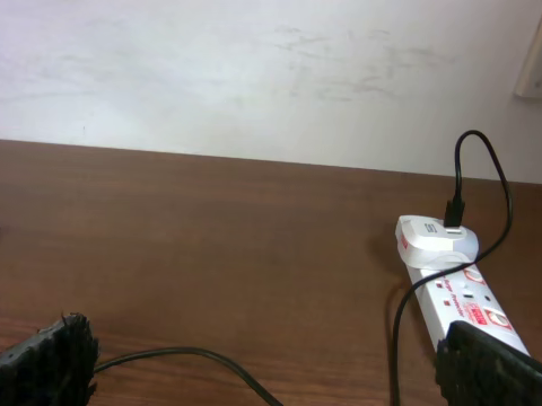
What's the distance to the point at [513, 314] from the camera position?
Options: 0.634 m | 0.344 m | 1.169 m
0.344 m

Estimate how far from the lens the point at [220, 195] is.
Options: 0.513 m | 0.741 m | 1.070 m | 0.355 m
0.513 m

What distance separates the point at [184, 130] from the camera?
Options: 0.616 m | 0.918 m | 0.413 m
0.616 m

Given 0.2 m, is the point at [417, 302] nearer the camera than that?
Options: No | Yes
No

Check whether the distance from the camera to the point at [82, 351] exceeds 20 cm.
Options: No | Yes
No

